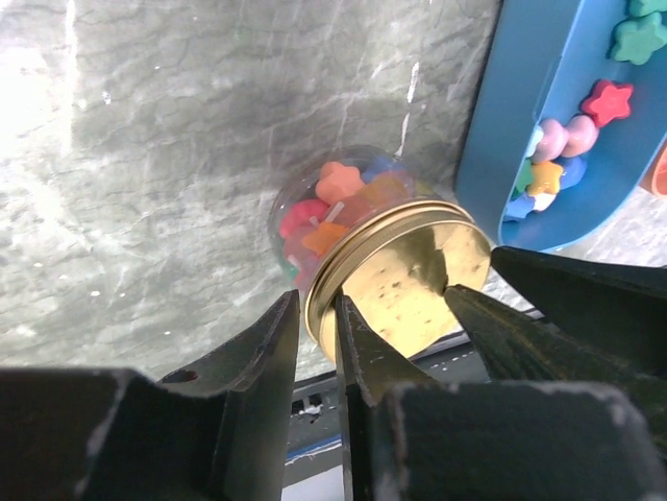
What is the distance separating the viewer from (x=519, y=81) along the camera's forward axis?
0.558 feet

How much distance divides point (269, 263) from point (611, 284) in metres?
0.149

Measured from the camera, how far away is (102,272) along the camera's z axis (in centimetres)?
17.9

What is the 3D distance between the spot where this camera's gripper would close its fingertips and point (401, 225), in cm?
4.1

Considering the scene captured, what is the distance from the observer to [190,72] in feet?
0.475

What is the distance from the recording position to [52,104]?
5.29 inches

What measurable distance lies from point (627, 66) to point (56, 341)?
1.057 ft

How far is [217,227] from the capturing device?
0.188m

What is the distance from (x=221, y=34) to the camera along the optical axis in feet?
0.464

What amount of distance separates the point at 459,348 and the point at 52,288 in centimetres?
31.6

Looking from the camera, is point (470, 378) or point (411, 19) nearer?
point (411, 19)

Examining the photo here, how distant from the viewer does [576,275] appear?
0.150 meters

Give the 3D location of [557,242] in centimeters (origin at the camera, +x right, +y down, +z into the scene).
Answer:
(13.1, -0.6, 23.6)

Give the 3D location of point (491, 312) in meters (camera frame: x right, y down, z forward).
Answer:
(0.058, 0.022, 0.149)

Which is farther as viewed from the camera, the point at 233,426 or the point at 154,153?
the point at 154,153

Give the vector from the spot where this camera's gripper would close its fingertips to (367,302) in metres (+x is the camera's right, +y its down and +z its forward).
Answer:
(0.019, 0.001, 0.008)

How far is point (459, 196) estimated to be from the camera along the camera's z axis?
0.225 metres

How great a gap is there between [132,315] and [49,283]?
4.0cm

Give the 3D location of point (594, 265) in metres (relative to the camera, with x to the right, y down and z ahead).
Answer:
(0.098, 0.005, 0.151)

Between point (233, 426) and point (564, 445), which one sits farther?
point (233, 426)

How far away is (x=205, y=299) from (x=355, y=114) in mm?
118

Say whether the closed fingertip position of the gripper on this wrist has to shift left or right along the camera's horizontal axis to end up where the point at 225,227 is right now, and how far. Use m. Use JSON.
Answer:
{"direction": "left", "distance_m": 0.044}

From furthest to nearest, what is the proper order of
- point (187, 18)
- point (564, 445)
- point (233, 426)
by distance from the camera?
1. point (187, 18)
2. point (233, 426)
3. point (564, 445)

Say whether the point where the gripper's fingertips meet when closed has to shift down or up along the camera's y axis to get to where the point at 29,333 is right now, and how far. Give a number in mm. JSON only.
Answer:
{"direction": "down", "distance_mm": 19}

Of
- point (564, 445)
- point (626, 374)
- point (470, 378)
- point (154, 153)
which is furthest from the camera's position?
point (470, 378)

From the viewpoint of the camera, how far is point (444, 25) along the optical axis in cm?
17.2

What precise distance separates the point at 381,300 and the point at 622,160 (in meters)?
0.177
